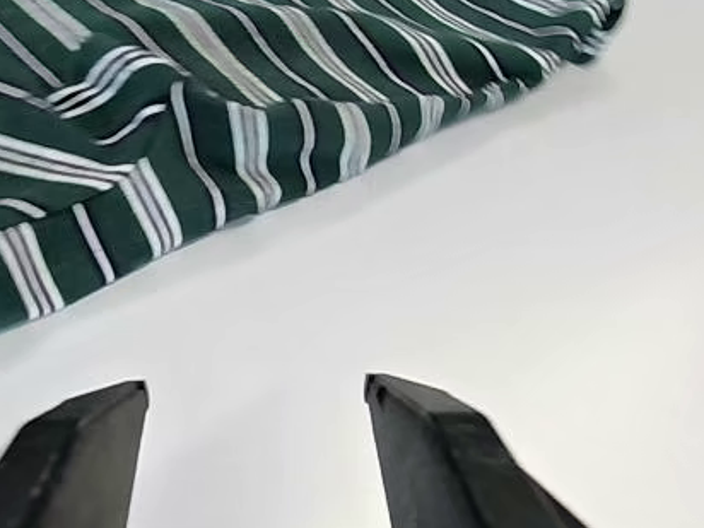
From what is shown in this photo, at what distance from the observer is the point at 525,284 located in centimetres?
20.5

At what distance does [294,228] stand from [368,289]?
3.4cm

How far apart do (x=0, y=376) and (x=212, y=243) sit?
7.4cm

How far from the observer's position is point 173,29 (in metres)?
0.203

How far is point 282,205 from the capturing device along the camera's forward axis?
0.186 meters

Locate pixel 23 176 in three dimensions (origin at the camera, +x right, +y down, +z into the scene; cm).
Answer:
(-9.8, -2.7, 14.8)

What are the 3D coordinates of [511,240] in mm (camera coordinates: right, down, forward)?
(61, -8, 214)

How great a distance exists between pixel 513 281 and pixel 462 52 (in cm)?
10.7

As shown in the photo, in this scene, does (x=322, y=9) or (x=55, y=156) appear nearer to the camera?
(x=55, y=156)

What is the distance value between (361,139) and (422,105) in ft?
0.116

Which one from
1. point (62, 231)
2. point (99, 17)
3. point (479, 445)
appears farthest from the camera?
point (99, 17)

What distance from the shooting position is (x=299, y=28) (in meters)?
0.227

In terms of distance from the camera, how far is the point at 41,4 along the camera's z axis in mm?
192

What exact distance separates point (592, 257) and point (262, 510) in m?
0.162

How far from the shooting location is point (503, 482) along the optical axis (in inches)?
2.52

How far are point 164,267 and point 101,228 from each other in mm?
22

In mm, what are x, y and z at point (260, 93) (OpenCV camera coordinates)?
(-36, -65, 205)

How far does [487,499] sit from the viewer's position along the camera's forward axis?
0.202 ft

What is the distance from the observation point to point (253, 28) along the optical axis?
218 millimetres

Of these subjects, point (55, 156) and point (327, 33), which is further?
point (327, 33)

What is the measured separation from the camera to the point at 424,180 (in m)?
0.216

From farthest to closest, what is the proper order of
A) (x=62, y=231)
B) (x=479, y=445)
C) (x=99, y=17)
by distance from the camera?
(x=99, y=17)
(x=62, y=231)
(x=479, y=445)

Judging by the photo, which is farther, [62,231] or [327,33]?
[327,33]
